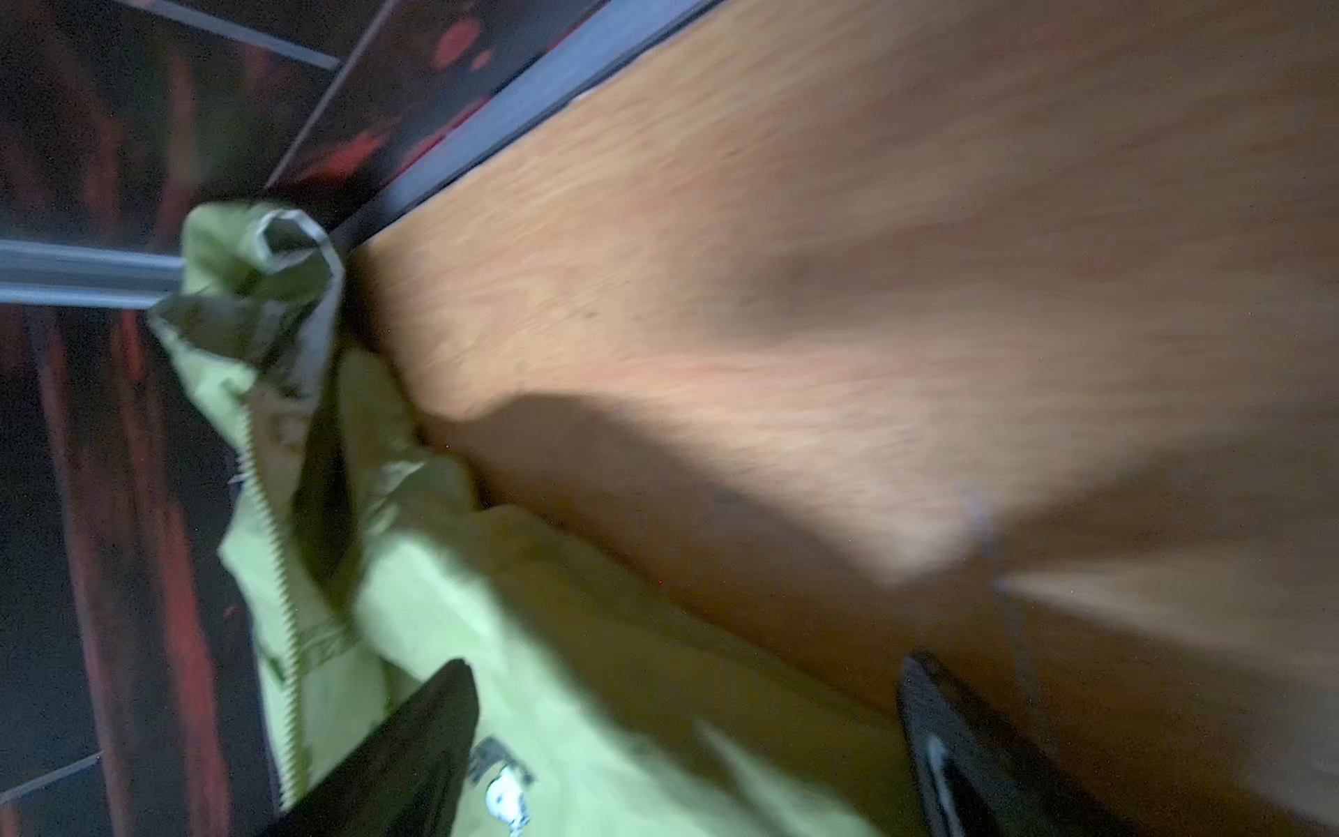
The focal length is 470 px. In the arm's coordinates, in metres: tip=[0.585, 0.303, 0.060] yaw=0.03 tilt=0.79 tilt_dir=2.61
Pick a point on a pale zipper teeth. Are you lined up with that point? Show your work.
Pale zipper teeth: pixel (295, 774)
Going straight down, the gripper lands at: (784, 597)
Error right in the image ≈ -0.022 m
Error up in the image ≈ 0.007 m (as if seen from straight overhead; perspective puts the point's pixel below the landing spot)
Image right, in the arm's axes = (cos(yaw), sin(yaw)) = (cos(0.03), sin(0.03)) = (1.000, 0.030)
Image up, in the arm's axes = (-sin(yaw), cos(yaw)) = (-0.030, 1.000)
Move = error right · image right + error up · image up = -0.022 · (1.000, 0.030) + 0.007 · (-0.030, 1.000) = (-0.022, 0.006) m
New position = tip + move = (0.585, 0.303) + (-0.022, 0.006) = (0.563, 0.309) m
Length of the move = √((-0.022)² + 0.006²) = 0.023 m
Lined up (within 0.02 m)? 0.023 ≥ 0.02, so no
